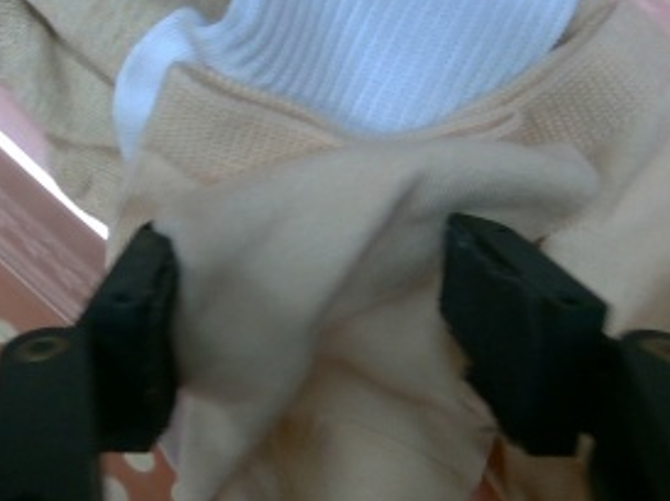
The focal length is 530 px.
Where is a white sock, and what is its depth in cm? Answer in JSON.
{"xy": [416, 10], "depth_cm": 11.1}
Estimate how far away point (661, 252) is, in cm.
9.1
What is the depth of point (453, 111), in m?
0.112
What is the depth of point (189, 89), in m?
0.107
